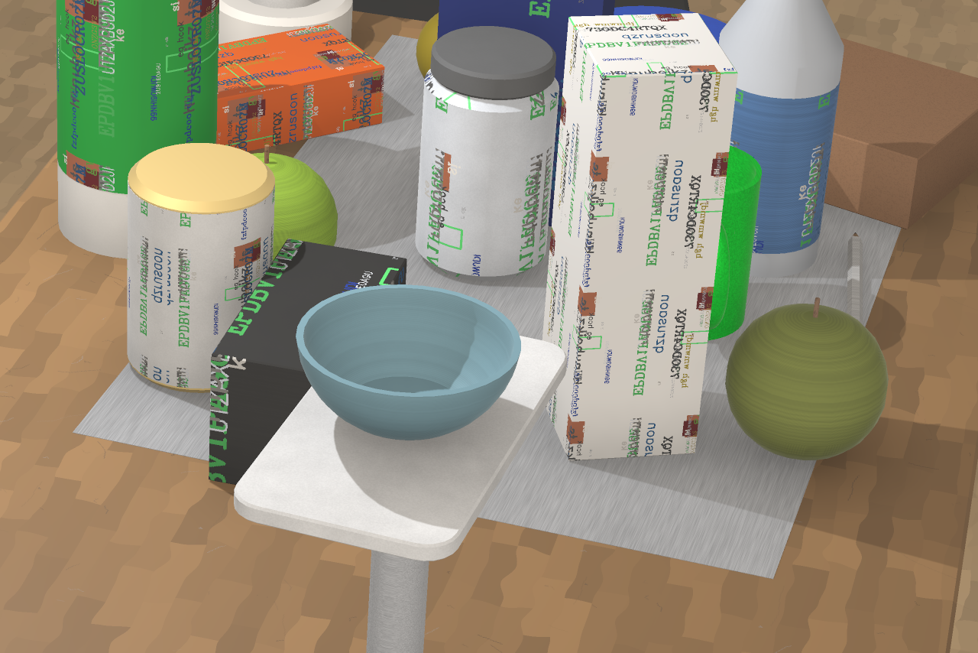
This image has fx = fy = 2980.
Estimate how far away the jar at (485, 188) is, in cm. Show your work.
Real span ≈ 14.0 cm
Edges: (480, 280), (495, 26)
Apparent span = √((495 − 480)² + (280 − 26)²) = 254 px
Distance from the camera = focal length × real span ÷ apparent span = 2980 × 14.0 ÷ 254 = 164.3 cm
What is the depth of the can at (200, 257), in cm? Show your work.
Real span ≈ 12.7 cm
Edges: (200, 392), (201, 143)
Apparent span = √((201 − 200)² + (392 − 143)²) = 249 px
Distance from the camera = focal length × real span ÷ apparent span = 2980 × 12.7 ÷ 249 = 152.0 cm
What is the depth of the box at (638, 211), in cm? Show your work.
Real span ≈ 22.3 cm
Edges: (619, 457), (655, 15)
Apparent span = √((655 − 619)² + (457 − 15)²) = 443 px
Distance from the camera = focal length × real span ÷ apparent span = 2980 × 22.3 ÷ 443 = 150.0 cm
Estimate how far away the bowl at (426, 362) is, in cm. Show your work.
Real span ≈ 8.7 cm
Edges: (301, 362), (516, 362)
Apparent span = 516 − 301 = 215 px
Distance from the camera = focal length × real span ÷ apparent span = 2980 × 8.7 ÷ 215 = 120.6 cm
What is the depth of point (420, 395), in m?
1.175
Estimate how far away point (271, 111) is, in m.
1.766
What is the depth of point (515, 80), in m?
1.589
